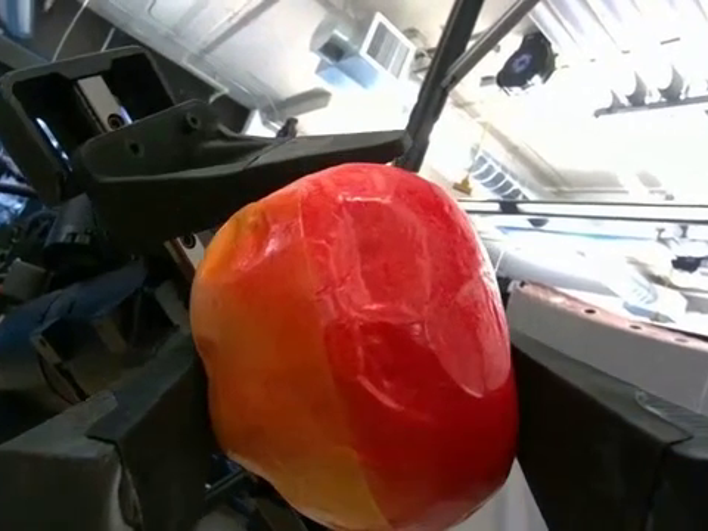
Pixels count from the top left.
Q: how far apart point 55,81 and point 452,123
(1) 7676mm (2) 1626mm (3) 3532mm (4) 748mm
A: 3
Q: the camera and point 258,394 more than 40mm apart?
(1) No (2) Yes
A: 2
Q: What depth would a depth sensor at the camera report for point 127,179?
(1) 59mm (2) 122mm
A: 2
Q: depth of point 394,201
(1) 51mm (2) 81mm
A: 2
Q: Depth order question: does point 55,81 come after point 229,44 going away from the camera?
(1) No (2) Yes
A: 1
